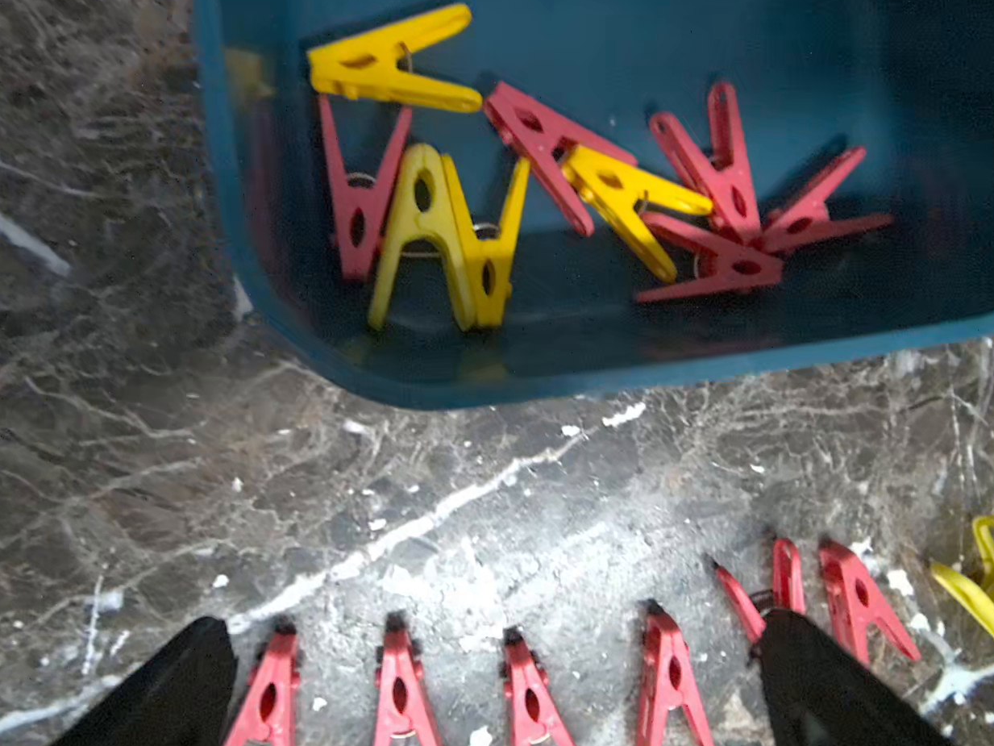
<question>For the fingertips to meet the red clothespin seen at column 263, row 724, what sideways, vertical and forward/back shift is required (centimeters)? No need to be exact.</question>
<answer>I'd say 7 cm left, 10 cm down and 4 cm forward.</answer>
